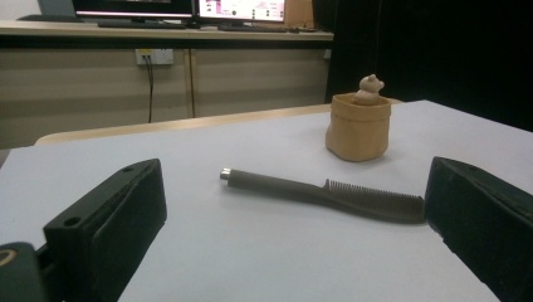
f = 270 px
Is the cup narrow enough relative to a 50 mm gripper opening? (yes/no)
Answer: No
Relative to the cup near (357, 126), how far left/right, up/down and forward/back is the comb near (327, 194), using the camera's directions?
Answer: 52 mm left, then 75 mm down, then 63 mm back
